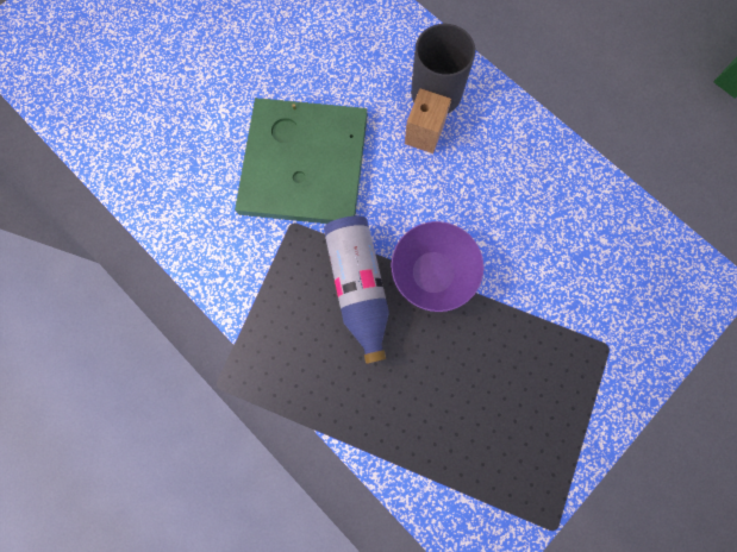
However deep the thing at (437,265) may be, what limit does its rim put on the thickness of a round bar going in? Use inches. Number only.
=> 5.2
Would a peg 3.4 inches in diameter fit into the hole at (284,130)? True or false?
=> False
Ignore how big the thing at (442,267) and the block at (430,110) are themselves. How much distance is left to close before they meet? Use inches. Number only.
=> 5.3
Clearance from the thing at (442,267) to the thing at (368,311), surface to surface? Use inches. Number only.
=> 0.8
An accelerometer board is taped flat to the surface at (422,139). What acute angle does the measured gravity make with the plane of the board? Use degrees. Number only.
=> 0
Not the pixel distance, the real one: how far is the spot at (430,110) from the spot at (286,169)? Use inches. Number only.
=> 9.6
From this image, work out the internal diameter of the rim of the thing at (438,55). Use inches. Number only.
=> 3.3
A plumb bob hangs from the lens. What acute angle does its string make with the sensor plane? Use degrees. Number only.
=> 79
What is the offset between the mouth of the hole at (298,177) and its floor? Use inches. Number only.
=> 0.3
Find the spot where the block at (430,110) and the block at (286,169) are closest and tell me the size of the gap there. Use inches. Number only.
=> 2.6
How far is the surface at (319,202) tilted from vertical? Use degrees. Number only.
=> 90
